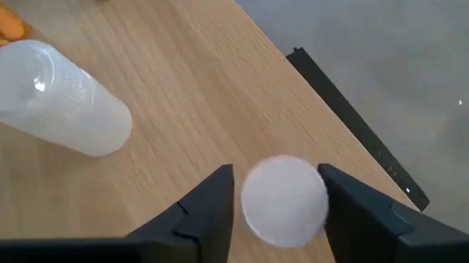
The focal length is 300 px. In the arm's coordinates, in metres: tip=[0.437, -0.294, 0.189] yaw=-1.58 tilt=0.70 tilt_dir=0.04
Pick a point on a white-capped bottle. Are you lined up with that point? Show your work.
White-capped bottle: at (284, 200)
Spot straight below the gripper: (280, 175)
Error right in the image ≈ -0.001 m
Error up in the image ≈ -0.011 m
Image right, in the arm's axes = (cos(yaw), sin(yaw)) = (cos(-1.58), sin(-1.58)) = (-0.009, -1.000)
Image up, in the arm's axes = (-sin(yaw), cos(yaw)) = (1.000, -0.009)
Move = error right × image right + error up × image up = -0.001 × (-0.009, -1.000) + (-0.011) × (1.000, -0.009) = (-0.011, 0.001) m
Goal = tip + move = (0.437, -0.294) + (-0.011, 0.001) = (0.426, -0.293) m
Length of the move = √((-0.011)² + 0.001²) = 0.011 m
Lined up (within 0.02 m)? 0.011 < 0.02, so yes
